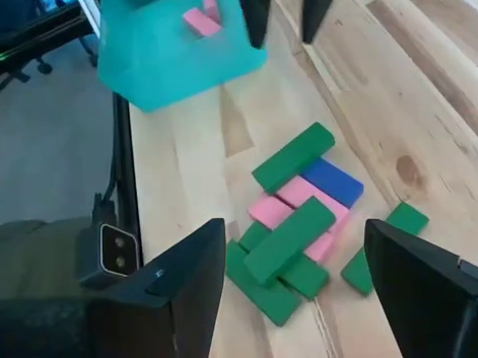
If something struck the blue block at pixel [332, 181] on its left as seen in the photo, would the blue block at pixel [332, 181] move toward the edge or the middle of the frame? the edge
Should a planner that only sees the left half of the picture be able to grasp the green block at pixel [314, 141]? no
